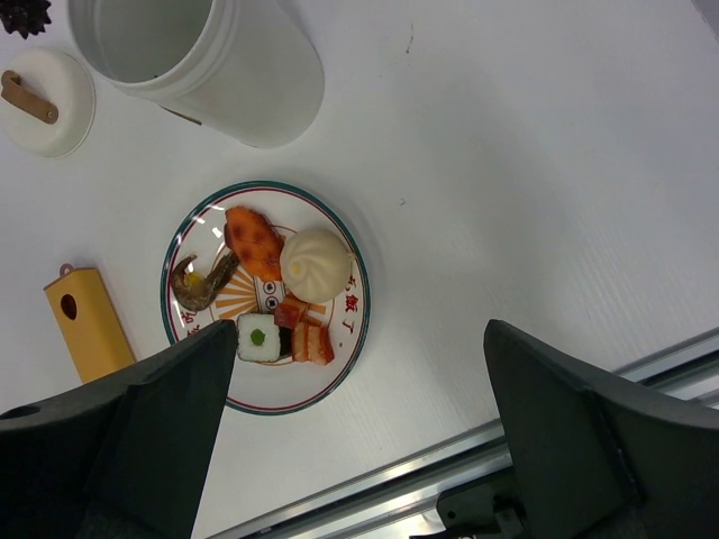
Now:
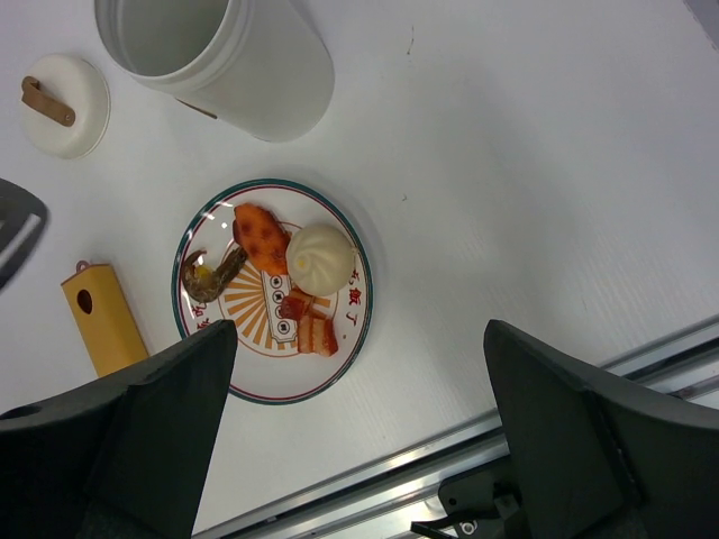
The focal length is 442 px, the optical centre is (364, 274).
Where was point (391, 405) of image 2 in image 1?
[388, 416]
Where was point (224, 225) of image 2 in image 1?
[214, 230]
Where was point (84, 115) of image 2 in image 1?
[68, 112]
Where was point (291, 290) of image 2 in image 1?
[285, 296]
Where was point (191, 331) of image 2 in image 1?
[181, 338]
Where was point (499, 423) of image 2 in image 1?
[500, 432]
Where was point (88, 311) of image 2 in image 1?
[72, 317]
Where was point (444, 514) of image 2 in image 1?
[442, 528]
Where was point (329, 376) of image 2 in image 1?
[326, 385]
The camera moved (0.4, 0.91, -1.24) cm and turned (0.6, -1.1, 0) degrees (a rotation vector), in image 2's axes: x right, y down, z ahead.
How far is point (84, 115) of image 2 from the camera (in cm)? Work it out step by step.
Match in image 1: (68, 112)
Lens distortion: small
With the camera's turn undone = (68, 112) rotated by (-0.6, 1.1, 0) degrees = (81, 119)
Disparity in y = 119 - 115 = 4 px, too small to triangulate
Depth by eye: about 44.7 cm
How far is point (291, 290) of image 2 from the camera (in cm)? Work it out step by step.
Match in image 1: (285, 296)
Lens distortion: small
With the camera's turn undone = (285, 296) rotated by (-0.6, 1.1, 0) degrees = (294, 301)
Disparity in y = 301 - 290 = 11 px
Pixels from centre = 301 - 274 = 27 px
Depth = (focal length * move down - pixels from centre * move ahead) / disparity = (442 * 0.91 - 27 * (-1.24)) / 11 = (402.22 - (-33.48)) / 11 = 435.7 / 11 = 39.6 cm
